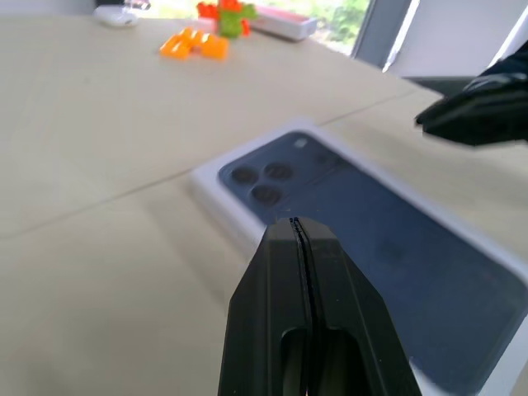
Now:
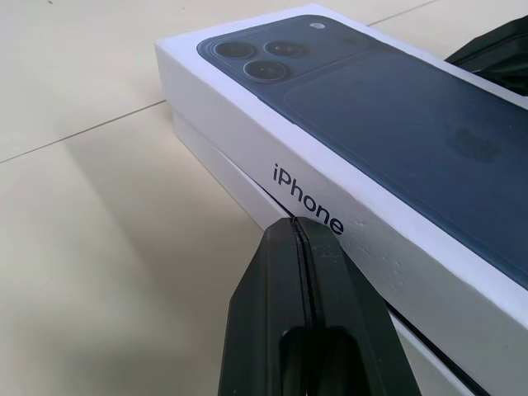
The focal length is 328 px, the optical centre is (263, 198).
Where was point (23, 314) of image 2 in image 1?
[120, 325]
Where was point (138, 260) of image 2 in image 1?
[194, 290]
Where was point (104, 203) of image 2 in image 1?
[162, 248]
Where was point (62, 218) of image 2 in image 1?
[133, 258]
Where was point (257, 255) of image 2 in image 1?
on the gripper
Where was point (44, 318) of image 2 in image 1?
[135, 327]
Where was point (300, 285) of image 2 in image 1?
on the gripper
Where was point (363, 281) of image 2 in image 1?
on the gripper
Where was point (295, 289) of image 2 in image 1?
on the gripper
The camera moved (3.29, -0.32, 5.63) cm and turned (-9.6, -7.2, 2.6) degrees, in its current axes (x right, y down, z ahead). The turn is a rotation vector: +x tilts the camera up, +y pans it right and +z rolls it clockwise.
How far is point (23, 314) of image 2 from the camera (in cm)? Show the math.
Match in image 1: (120, 325)
Lens distortion: small
Corrected for the turn = (120, 325) rotated by (9.6, 7.2, -2.6) degrees = (176, 266)
Disparity in x = 176 - 23 = 153 px
Pixels from centre = 176 - 263 = -87 px
Depth = (focal length · move right - pixels from centre · move ahead) / disparity = (328 · 3.29 - (-87) · 5.63) / 153 = (1079.12 - (-489.81)) / 153 = 1568.93 / 153 = 10.3 cm
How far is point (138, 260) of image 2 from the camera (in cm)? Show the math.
Match in image 1: (194, 290)
Lens distortion: small
Corrected for the turn = (194, 290) rotated by (9.6, 7.2, -2.6) degrees = (241, 234)
Disparity in x = 241 - 138 = 103 px
Pixels from centre = 241 - 263 = -22 px
Depth = (focal length · move right - pixels from centre · move ahead) / disparity = (328 · 3.29 - (-22) · 5.63) / 103 = (1079.12 - (-123.86)) / 103 = 1202.98 / 103 = 11.7 cm
